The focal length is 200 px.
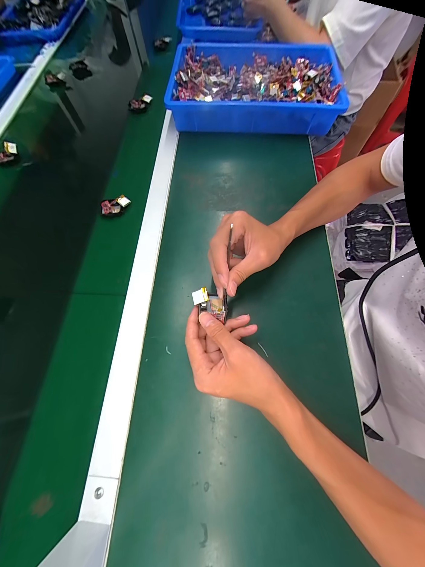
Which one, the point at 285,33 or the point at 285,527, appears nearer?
the point at 285,527

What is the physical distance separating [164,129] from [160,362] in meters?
0.51

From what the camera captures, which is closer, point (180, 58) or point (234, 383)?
point (234, 383)

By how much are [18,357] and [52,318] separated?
22.5cm

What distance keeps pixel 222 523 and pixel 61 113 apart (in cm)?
265.9

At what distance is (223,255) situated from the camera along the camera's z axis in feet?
0.75

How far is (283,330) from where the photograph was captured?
302 mm

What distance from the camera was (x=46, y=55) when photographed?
2.034 feet

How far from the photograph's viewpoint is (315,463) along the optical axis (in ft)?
0.63

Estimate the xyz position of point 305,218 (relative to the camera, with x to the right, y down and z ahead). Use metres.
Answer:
(0.140, -0.097, 0.298)

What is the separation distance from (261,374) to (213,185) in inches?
14.24

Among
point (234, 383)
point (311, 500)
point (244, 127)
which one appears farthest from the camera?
point (244, 127)

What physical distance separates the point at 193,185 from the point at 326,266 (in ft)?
0.98

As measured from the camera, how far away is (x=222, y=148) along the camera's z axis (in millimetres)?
453

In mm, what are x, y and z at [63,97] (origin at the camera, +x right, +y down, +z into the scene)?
(-1126, -1402, 1504)

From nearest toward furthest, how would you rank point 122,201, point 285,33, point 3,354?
point 122,201, point 285,33, point 3,354

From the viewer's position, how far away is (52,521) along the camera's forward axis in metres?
0.23

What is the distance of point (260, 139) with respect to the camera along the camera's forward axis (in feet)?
1.45

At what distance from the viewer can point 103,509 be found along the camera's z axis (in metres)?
0.23

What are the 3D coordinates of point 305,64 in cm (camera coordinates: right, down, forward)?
(20.8, -49.2, 44.8)

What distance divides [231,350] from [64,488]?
0.890 feet

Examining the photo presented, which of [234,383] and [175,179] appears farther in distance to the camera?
[175,179]

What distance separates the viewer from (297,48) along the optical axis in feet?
1.54
